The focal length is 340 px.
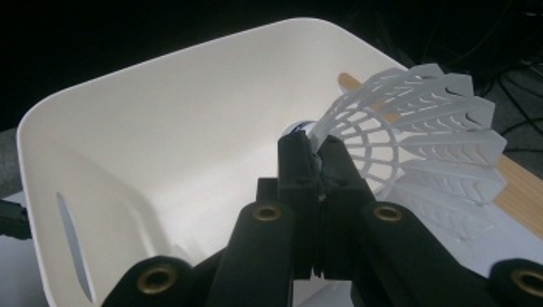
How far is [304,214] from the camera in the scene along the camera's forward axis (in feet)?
0.260

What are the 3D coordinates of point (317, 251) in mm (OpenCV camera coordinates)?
(11, 24, 82)

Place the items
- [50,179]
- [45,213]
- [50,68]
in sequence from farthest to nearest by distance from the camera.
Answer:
[50,68] > [50,179] > [45,213]

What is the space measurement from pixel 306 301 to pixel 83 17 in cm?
109.9

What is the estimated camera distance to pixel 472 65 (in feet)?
4.476

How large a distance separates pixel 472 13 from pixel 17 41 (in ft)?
4.901

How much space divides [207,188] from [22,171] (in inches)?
7.41

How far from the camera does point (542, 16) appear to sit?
4.472 ft

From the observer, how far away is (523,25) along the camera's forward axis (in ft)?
4.479

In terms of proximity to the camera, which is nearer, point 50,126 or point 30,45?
point 50,126

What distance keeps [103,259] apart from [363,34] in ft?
4.770

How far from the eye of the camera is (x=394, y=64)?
26.3 cm

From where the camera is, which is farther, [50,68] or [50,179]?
[50,68]

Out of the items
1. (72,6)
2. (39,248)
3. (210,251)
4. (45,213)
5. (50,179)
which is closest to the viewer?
(39,248)

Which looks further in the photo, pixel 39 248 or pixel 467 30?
pixel 467 30

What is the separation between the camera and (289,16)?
4.590ft

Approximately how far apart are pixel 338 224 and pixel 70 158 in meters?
0.250

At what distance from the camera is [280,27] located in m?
0.305

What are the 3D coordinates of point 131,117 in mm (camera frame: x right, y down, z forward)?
(-116, -30, 280)

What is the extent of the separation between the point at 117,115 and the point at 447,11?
1.337m

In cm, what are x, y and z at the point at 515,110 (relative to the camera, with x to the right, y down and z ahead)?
(102.9, -18.0, 139.5)

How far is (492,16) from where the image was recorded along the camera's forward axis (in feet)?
3.768

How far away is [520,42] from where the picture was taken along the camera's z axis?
144.6cm
